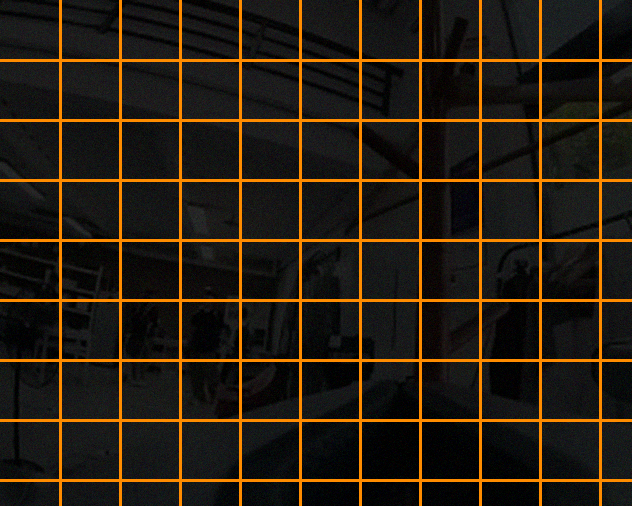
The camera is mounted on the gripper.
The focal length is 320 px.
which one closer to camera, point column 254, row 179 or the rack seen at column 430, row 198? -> The rack seen at column 430, row 198.
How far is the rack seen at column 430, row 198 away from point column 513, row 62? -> 2.09 metres.
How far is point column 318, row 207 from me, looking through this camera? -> 3.95 metres.
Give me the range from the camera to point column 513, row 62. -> 1.59 metres.
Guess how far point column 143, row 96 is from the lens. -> 1.94 metres.
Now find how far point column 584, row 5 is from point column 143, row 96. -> 2.86 metres.
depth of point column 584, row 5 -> 1.17 metres.
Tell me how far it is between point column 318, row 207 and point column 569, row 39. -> 3.12 metres.
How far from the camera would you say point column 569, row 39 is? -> 1.20 metres.
